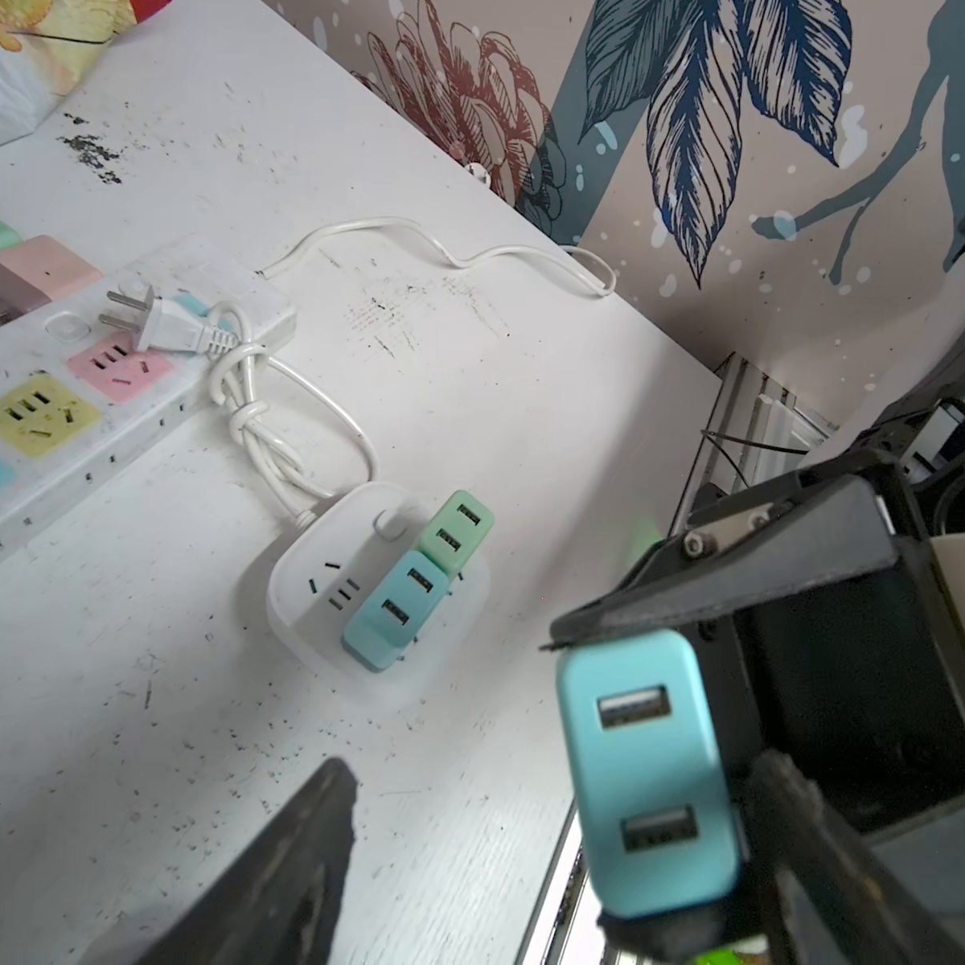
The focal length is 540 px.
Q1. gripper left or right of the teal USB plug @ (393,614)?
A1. right

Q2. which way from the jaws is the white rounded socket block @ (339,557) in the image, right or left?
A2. left

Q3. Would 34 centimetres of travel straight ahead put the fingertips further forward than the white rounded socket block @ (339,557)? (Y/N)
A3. Y

